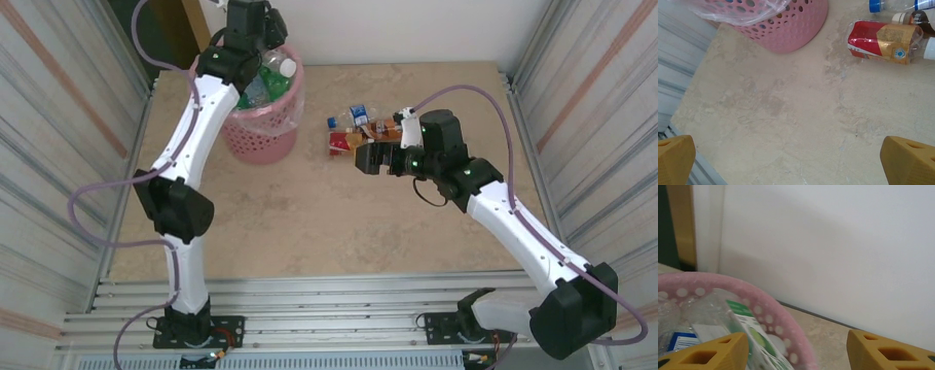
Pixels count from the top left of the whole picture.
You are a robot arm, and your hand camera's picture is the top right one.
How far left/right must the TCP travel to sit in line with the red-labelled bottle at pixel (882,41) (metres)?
right by 0.140

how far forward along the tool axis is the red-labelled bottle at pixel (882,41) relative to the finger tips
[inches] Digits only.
8.0

